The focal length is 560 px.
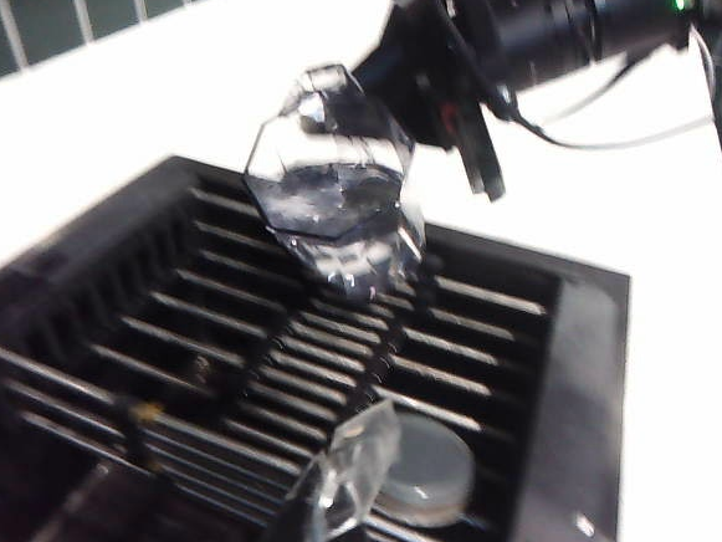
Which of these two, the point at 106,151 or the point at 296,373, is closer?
the point at 296,373

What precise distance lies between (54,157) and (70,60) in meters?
0.101

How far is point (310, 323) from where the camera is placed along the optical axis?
1.457 ft

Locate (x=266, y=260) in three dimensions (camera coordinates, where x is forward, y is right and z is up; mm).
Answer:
(474, -79, 9)

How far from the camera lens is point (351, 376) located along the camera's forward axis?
405 millimetres

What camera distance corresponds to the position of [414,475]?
324 mm

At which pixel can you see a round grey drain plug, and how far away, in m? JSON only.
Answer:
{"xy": [428, 471], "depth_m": 0.327}

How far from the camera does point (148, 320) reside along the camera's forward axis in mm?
445

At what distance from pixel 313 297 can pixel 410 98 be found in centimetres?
22.4

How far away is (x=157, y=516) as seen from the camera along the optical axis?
1.495 ft

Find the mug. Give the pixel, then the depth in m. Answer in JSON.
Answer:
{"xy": [337, 192], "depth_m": 0.263}

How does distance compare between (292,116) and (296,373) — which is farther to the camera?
(296,373)

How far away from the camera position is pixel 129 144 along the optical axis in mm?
518

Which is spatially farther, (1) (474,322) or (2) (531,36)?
(1) (474,322)

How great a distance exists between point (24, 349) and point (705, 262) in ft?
1.552

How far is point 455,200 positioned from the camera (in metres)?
0.473

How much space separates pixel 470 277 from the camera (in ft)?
1.367

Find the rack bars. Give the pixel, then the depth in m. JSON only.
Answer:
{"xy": [218, 341], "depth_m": 0.436}

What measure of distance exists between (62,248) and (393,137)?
0.831 feet

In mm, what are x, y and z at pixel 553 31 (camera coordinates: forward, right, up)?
(274, 94, 117)
